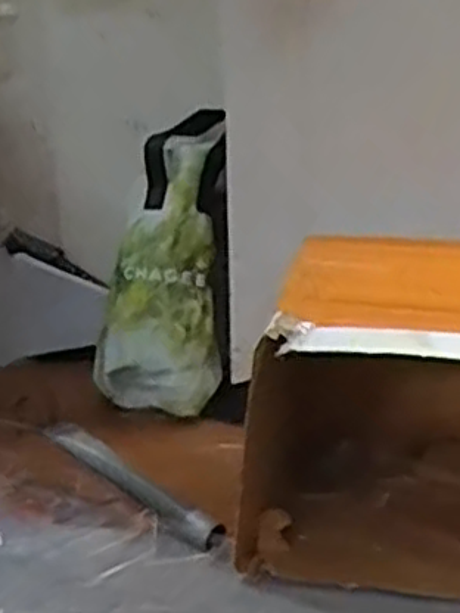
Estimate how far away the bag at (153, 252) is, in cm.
96.4
